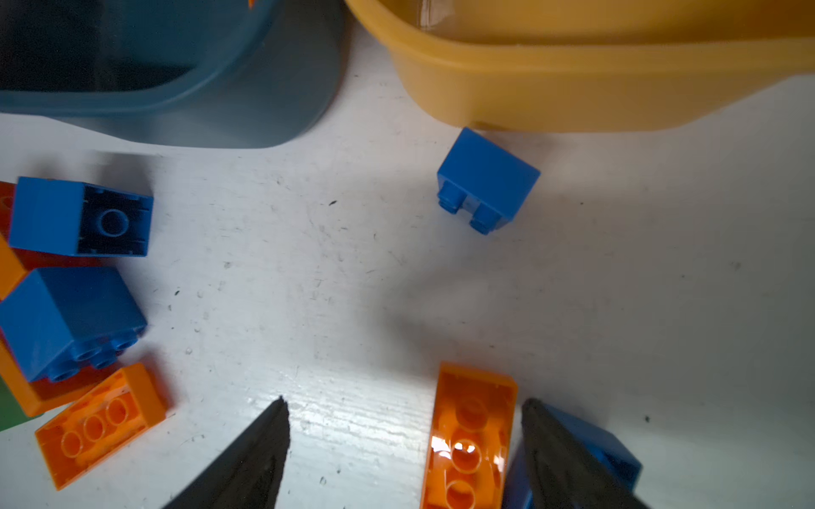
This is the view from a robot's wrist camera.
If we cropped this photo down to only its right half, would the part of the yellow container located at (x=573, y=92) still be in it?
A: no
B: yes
B
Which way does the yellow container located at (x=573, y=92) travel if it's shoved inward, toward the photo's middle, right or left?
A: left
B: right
A
